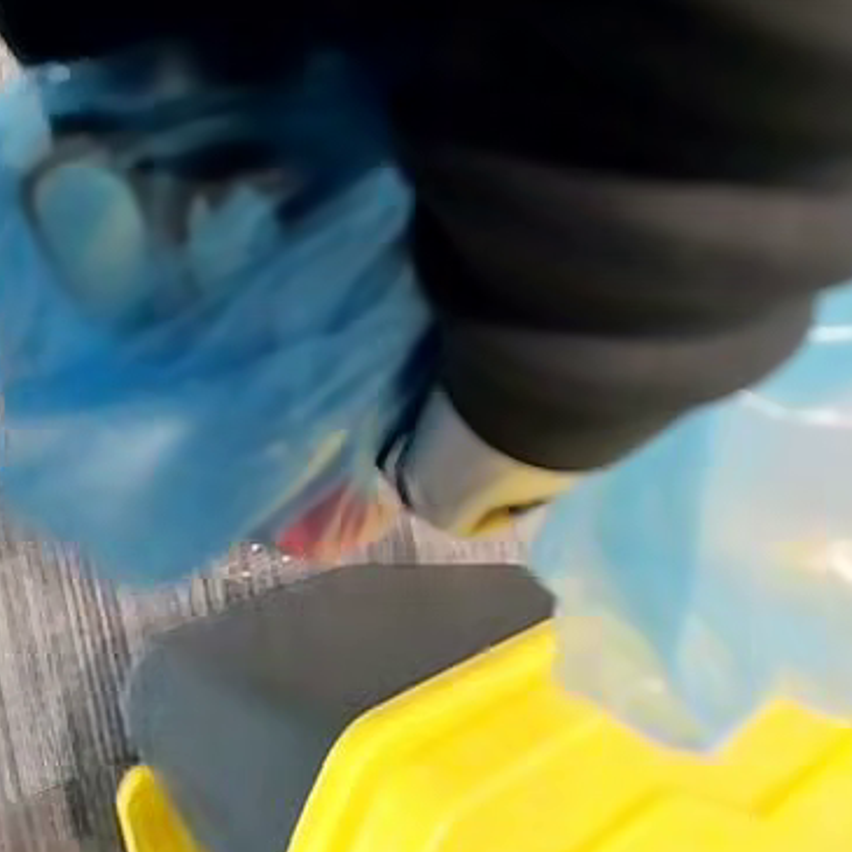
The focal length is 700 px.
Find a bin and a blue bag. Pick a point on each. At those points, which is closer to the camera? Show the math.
Bin: at (374, 790), depth: about 21.7 cm
Blue bag: at (159, 248), depth: about 7.7 cm
Depths: 7.7 < 21.7
Answer: blue bag
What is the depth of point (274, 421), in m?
0.083
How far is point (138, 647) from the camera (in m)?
0.591
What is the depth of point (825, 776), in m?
0.307
